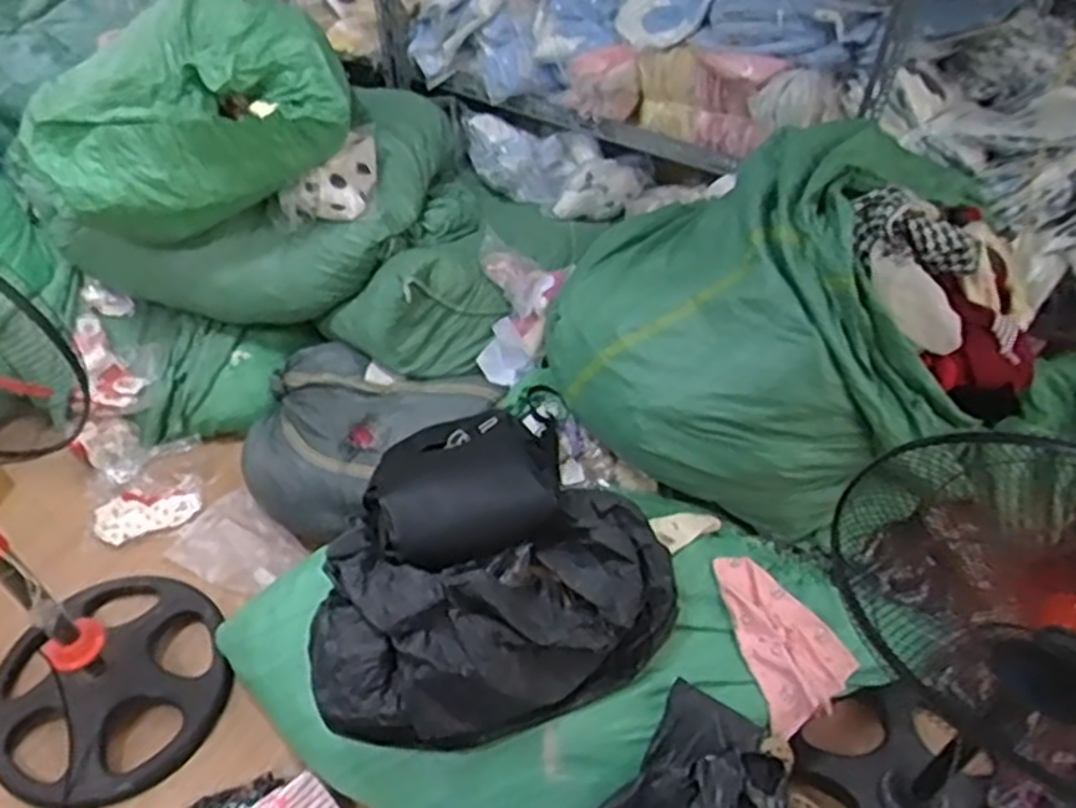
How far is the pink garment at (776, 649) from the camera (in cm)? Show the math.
Endpoints: (721, 557), (790, 738)
Physical size ≈ 34.9 cm
Apparent size = sqrt((790 - 721)^2 + (738 - 557)^2) = 194 px
Focal length ≈ 860 px
Depth = focal length * physical size / apparent size = 860 * 34.9 / 194 = 154.7 cm
